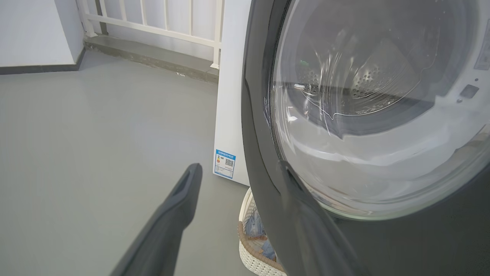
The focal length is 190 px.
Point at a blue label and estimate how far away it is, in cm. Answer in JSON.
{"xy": [224, 164], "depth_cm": 57.4}
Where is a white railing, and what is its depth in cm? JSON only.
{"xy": [153, 30], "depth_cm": 116.2}
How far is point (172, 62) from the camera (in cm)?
113.2
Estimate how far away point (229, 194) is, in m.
0.583
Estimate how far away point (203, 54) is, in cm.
121.7
